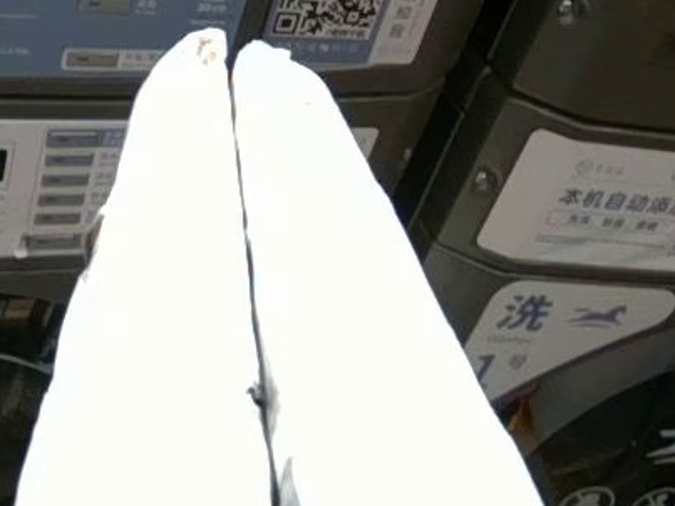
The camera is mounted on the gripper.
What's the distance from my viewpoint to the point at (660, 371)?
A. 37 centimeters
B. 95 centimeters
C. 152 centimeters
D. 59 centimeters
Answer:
B
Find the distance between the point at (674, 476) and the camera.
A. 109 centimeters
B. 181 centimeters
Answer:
A
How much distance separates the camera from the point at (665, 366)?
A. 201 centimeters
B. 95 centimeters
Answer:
B
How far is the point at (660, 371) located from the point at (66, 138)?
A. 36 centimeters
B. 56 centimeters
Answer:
B
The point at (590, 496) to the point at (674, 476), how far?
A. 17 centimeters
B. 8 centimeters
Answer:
B
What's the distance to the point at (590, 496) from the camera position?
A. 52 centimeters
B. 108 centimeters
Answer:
B
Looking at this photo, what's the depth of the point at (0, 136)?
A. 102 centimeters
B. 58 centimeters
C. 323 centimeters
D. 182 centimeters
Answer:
B
